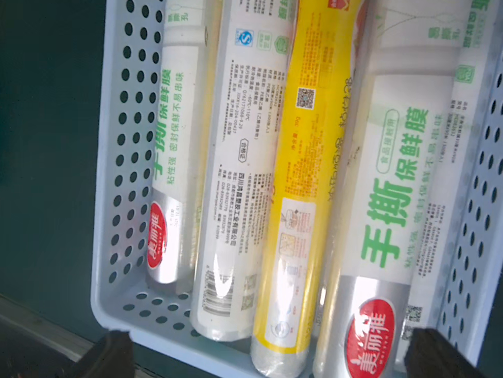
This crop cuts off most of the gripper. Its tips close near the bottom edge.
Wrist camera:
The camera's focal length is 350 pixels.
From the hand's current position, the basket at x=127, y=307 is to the left.
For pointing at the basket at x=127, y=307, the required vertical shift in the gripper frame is down.
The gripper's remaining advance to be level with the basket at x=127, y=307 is 0.131 m.
